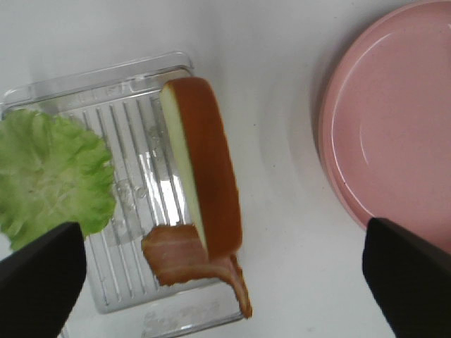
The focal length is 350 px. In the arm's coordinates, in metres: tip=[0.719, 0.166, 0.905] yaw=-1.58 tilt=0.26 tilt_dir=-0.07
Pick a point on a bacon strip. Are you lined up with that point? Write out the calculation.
Bacon strip: at (176, 255)
Spot straight below the gripper: (219, 206)
Offset right in the image ~ -0.031 m
Offset up in the image ~ -0.071 m
Image right, in the arm's axes = (cos(yaw), sin(yaw)) = (cos(-1.58), sin(-1.58)) = (-0.009, -1.000)
Image up, in the arm's axes = (-sin(yaw), cos(yaw)) = (1.000, -0.009)
Move = offset right * image right + offset up * image up = -0.031 * (-0.009, -1.000) + (-0.071) * (1.000, -0.009) = (-0.071, 0.032) m
Goal = tip + move = (0.719, 0.166) + (-0.071, 0.032) = (0.648, 0.198) m
Length of the move = sqrt((-0.071)**2 + 0.032**2) = 0.078 m
Lined up (within 0.02 m)? 0.078 >= 0.02, so no
